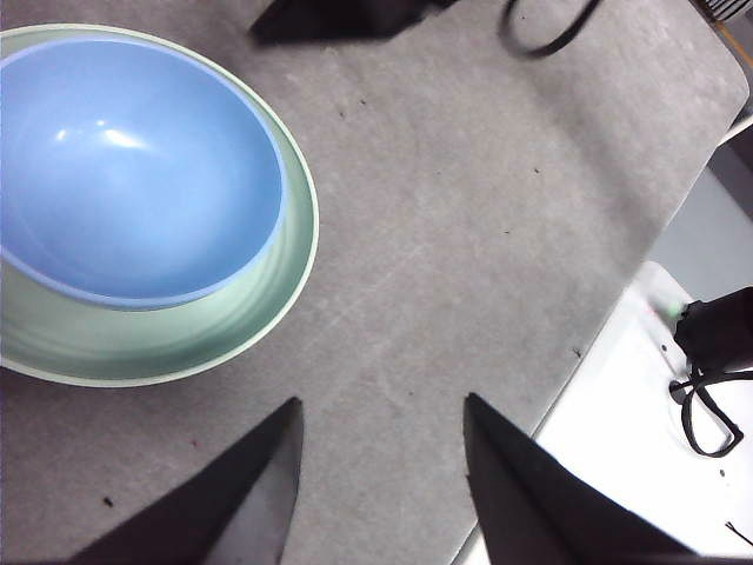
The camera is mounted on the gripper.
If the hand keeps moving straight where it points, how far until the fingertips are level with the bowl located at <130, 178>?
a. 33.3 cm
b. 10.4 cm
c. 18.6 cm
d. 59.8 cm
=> c.
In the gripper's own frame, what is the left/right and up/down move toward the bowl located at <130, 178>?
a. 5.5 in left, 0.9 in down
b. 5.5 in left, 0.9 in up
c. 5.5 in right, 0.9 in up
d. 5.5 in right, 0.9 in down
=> b.
